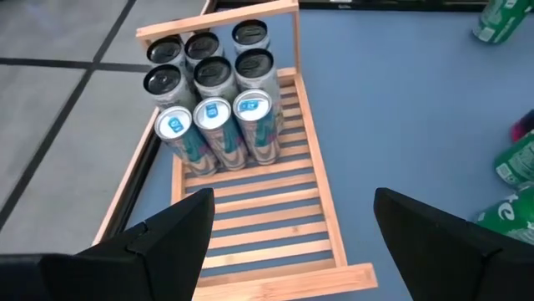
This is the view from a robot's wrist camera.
- Which side of the green Sprite can @ column 514, row 162, right or left in the image, would need padding to protect it from a sideways knock against the blue-topped can @ column 215, row 124?
= left
- Scanning the camera image from right to left, does the green Sprite can @ column 514, row 162 show up later than the gripper?
= no
